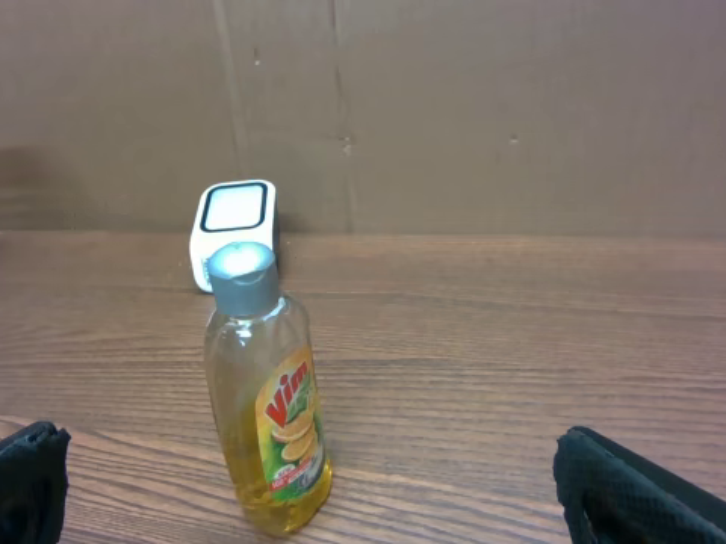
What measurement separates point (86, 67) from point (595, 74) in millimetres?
614

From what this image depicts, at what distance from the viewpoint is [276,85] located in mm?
580

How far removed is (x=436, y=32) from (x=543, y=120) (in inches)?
5.82

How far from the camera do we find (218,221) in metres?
0.524

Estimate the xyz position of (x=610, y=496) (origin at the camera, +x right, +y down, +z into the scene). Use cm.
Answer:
(4.0, 3.7, 8.3)

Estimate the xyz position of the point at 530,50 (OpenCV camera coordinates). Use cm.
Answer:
(16.9, -22.6, 51.3)

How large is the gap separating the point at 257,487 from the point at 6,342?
1.223 feet

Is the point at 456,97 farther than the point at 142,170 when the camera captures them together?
No

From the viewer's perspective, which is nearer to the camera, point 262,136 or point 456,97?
point 456,97

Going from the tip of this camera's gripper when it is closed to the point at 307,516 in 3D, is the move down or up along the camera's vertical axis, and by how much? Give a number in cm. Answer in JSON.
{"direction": "down", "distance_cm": 10.2}

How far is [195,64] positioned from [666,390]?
585 millimetres

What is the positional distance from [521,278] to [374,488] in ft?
0.963

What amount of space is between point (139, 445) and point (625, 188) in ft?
1.771

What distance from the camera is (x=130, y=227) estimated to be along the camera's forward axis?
725mm

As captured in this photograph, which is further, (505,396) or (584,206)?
(584,206)

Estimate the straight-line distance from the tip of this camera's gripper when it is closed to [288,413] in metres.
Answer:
0.147

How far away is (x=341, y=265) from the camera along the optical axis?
1.858 feet

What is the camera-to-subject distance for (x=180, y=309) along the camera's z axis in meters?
0.500

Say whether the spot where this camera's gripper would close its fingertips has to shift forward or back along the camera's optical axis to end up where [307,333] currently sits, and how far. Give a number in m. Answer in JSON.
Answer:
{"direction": "forward", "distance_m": 0.147}

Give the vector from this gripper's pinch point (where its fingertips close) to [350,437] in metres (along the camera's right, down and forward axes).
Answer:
(-0.001, 0.078, 0.238)

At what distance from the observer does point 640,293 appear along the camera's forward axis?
1.551ft

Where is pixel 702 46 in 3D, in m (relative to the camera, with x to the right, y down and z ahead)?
(0.318, -0.213, 0.485)

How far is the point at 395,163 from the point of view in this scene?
1.957 ft

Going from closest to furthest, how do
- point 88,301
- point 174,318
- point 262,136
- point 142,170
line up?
point 174,318 → point 88,301 → point 262,136 → point 142,170

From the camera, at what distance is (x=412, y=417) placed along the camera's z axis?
0.346 m

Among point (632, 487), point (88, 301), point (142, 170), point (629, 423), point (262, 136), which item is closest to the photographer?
point (632, 487)

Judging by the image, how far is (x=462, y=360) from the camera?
15.75 inches
